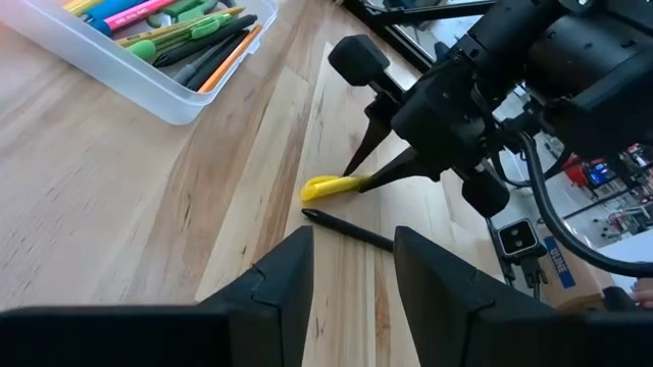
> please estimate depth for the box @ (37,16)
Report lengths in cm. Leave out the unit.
18.3
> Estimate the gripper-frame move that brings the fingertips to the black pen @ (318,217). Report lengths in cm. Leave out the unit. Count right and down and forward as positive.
[-1.9, 5.9, 14.5]
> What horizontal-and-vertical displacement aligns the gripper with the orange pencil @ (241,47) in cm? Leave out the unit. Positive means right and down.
[-9.1, -7.2]
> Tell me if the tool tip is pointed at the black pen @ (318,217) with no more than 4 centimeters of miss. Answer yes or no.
No
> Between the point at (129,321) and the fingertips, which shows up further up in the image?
The fingertips
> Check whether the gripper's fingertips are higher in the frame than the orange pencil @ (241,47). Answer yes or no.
No
